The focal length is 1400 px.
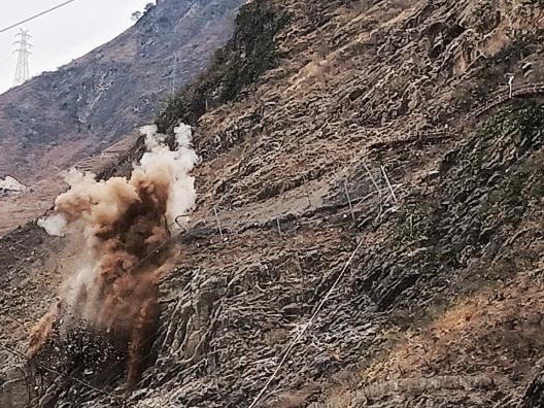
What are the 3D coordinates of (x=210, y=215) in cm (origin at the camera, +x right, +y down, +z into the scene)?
(-303, 59, 6886)

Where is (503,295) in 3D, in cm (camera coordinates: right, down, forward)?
(844, 334, 5127)

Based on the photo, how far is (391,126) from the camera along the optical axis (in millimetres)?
68831

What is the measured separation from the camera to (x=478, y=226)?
55.9 m

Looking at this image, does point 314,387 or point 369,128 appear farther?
point 369,128

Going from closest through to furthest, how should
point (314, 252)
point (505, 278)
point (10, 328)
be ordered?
point (505, 278)
point (314, 252)
point (10, 328)

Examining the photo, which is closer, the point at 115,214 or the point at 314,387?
the point at 314,387

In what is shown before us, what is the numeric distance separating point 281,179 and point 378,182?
20.5ft

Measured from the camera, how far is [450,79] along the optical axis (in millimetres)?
69067

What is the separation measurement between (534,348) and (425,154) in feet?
60.2

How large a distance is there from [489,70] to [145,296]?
19.6m

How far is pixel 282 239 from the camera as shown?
210 ft

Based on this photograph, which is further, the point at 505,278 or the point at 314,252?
the point at 314,252

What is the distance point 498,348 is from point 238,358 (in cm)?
1227

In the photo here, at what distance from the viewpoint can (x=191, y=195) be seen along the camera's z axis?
237 ft

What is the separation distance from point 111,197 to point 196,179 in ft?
16.6

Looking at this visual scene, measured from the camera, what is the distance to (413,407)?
4852cm

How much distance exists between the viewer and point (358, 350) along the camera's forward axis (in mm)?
53475

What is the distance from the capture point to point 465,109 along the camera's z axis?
218 ft

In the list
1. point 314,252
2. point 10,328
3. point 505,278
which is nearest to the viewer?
point 505,278

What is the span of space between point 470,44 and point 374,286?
17582 mm

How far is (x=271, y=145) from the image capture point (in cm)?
7412

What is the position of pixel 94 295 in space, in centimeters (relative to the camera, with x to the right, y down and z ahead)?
(-867, 444, 6762)
